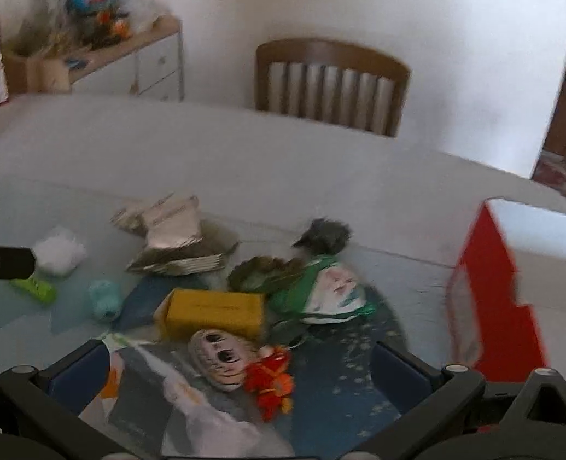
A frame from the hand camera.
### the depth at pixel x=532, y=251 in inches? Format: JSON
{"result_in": 13.1}

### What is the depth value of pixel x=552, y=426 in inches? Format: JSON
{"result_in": 2.3}

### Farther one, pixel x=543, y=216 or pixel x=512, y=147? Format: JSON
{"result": "pixel x=512, y=147"}

